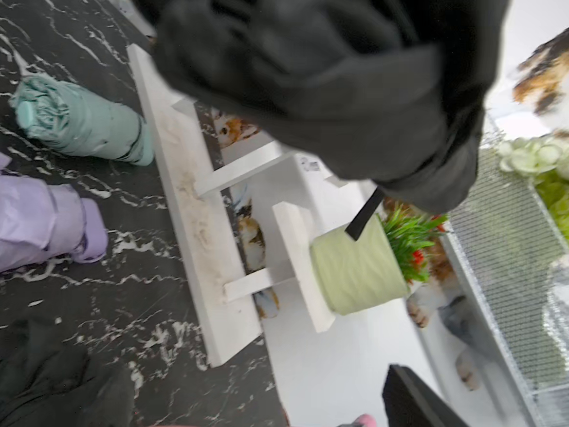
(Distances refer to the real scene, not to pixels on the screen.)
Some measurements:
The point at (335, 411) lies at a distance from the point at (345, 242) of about 32 centimeters.
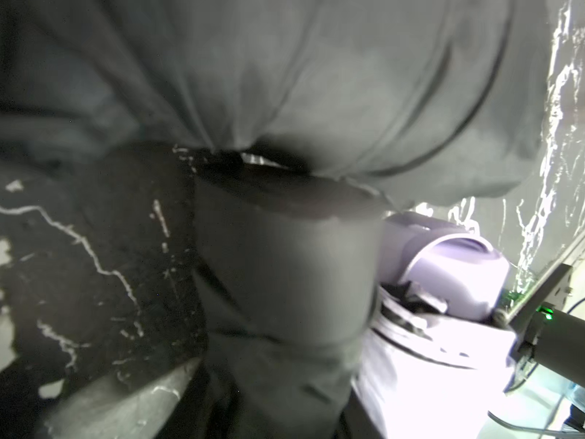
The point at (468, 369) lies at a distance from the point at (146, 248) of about 11 centimeters.
